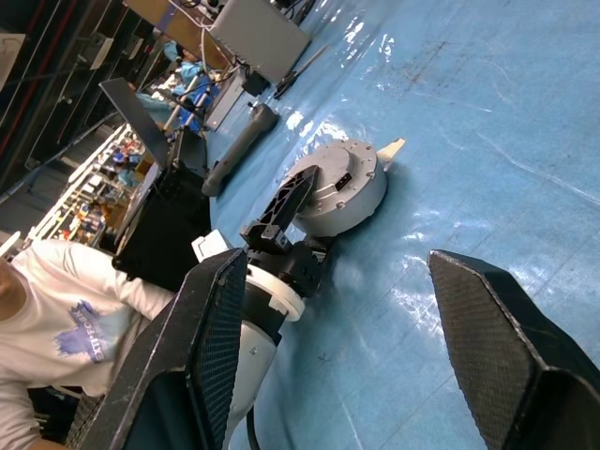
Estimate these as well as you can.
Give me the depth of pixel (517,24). 28.2 centimeters
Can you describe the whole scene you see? A table covered in shiny blue plastic sheeting holds a round grey metal device, with a black and white robotic arm and gripper at it. A person in a white long-sleeved top is at the left, near an open laptop and other equipment. The background is a cluttered workspace with shelves and assorted items.
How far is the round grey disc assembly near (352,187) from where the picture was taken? 28.6 centimeters
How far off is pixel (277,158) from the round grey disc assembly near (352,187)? 29.0 centimeters
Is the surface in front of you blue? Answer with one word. Yes
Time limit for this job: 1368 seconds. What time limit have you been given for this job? The time limit for this job is 1368 seconds.
